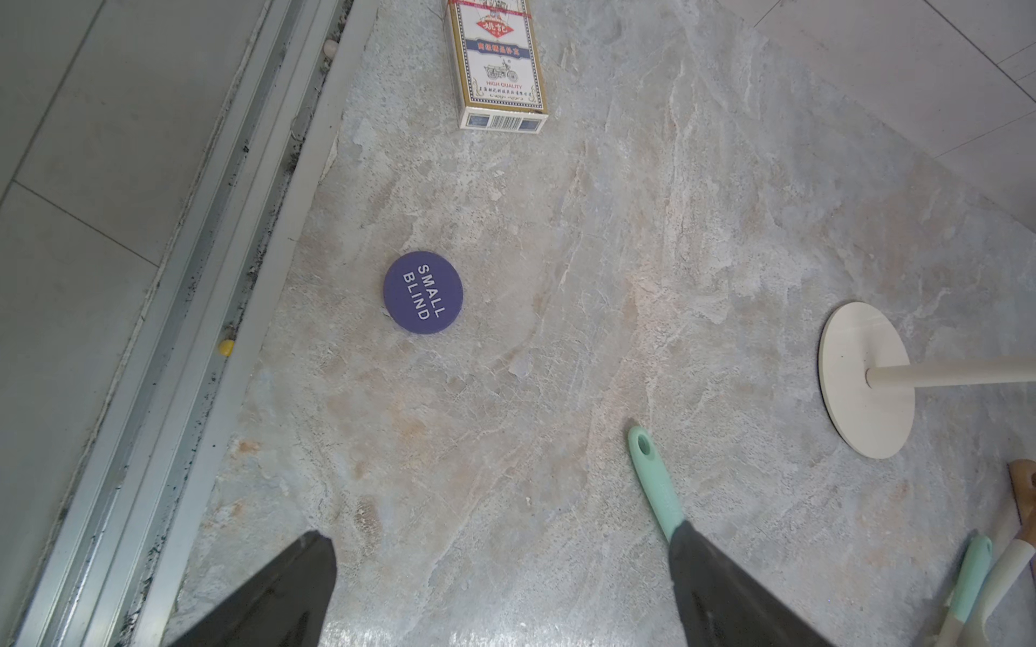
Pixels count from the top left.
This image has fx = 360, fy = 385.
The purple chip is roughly 1.8in across.
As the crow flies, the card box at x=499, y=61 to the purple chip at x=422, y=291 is 6.1in.
